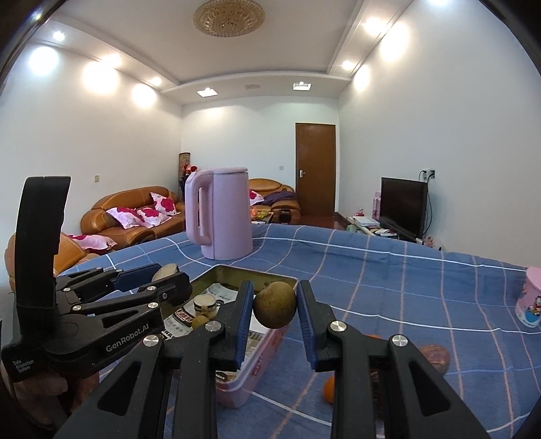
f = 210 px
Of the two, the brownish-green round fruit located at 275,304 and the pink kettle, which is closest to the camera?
It's the brownish-green round fruit.
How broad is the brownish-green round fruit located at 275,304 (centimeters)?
roughly 2.6 cm
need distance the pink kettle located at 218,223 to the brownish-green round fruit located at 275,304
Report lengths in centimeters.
It's about 37.7 cm.
